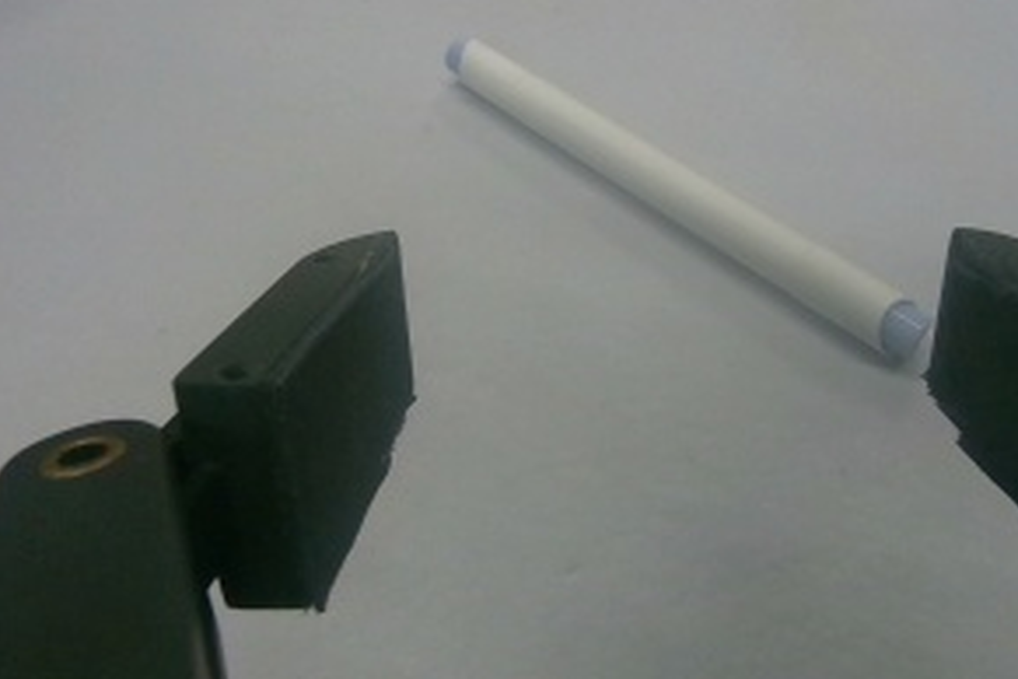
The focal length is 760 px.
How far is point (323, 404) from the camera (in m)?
0.074
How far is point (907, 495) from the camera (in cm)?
14.2
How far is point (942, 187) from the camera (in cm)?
18.8
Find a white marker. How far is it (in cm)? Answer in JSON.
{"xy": [673, 190], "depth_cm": 18.0}
